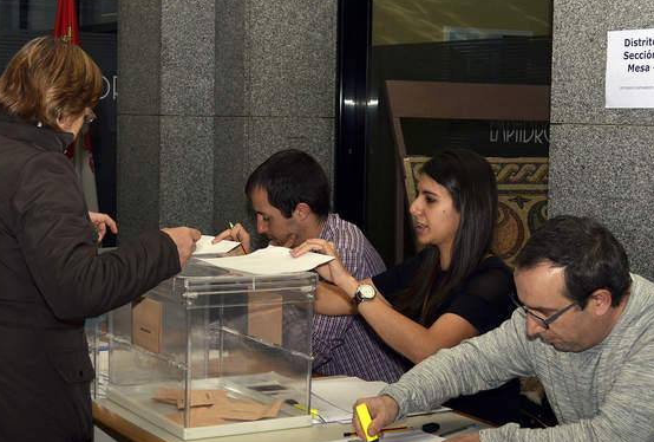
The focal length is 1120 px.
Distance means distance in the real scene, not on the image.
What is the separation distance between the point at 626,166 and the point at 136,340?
134 centimetres

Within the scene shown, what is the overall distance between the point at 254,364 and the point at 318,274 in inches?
15.1

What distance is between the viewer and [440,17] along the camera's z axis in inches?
186

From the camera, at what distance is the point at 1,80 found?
231 cm

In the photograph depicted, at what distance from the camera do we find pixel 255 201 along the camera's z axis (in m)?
3.50

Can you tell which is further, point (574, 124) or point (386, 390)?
point (574, 124)

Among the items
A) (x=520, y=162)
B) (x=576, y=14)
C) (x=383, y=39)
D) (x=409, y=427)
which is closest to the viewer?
(x=409, y=427)

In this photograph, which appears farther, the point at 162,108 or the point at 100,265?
the point at 162,108

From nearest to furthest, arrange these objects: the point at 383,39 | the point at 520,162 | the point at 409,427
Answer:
1. the point at 409,427
2. the point at 520,162
3. the point at 383,39

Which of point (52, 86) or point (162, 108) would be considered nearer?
point (52, 86)

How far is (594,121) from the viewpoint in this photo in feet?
9.94

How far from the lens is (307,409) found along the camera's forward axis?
2.61m

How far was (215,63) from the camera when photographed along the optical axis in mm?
4891

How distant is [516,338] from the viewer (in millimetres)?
2535

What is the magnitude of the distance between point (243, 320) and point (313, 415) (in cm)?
28

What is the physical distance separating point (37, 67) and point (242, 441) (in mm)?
909

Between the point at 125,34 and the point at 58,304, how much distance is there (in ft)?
10.2

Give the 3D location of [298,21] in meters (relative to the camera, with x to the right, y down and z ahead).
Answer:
(-0.12, -0.84, 4.76)

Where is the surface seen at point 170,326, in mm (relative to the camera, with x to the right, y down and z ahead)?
(-359, 243, 2568)

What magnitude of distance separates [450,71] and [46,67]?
2.64 m

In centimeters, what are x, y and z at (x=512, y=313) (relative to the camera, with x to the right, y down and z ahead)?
(44, 22, 271)

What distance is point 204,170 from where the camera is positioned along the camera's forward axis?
4.90 meters

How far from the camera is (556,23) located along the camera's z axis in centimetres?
314
